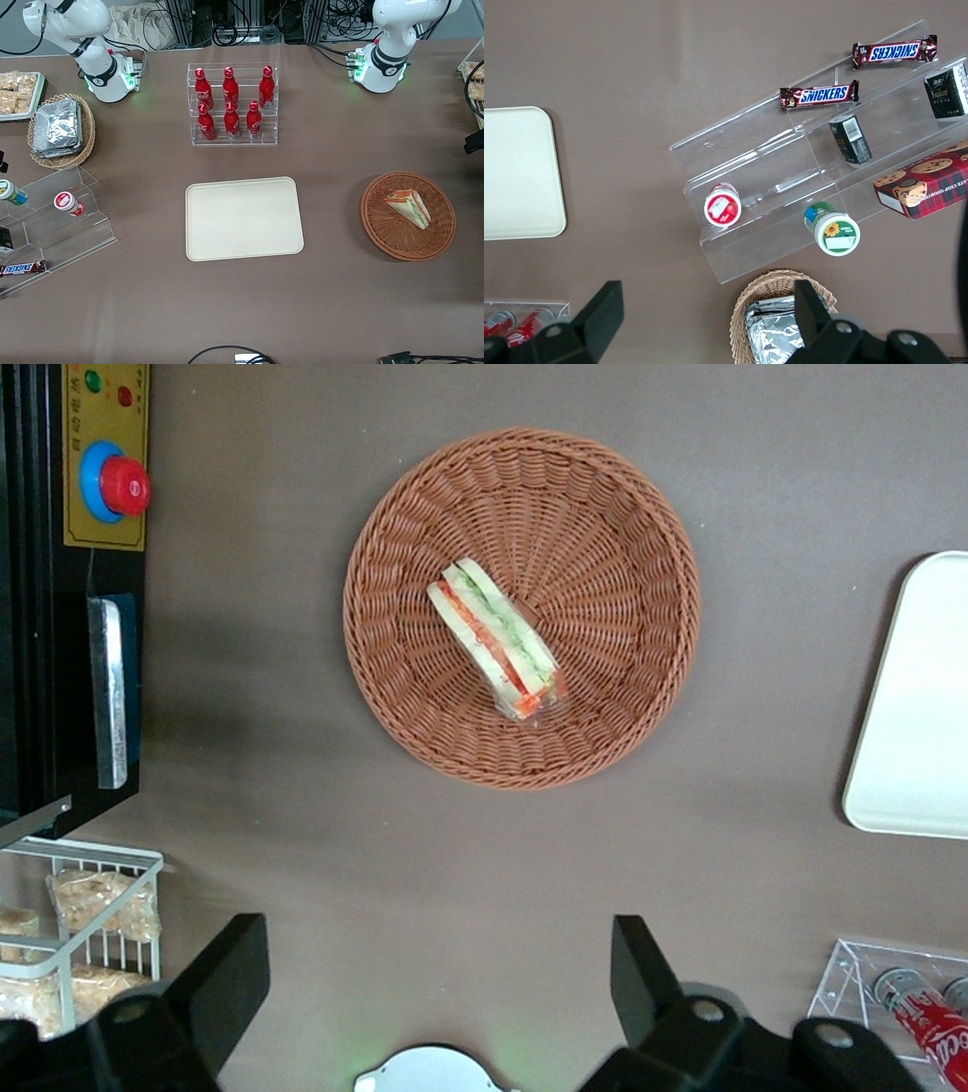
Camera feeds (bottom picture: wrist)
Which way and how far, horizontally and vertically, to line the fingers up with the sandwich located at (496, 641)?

Right: 2 centimetres and up: 7 centimetres

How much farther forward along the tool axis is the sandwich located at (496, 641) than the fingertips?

Around 30 centimetres

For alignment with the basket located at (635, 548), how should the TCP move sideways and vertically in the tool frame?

Right: 14 centimetres and up: 15 centimetres

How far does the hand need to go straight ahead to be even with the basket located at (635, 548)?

Around 36 centimetres

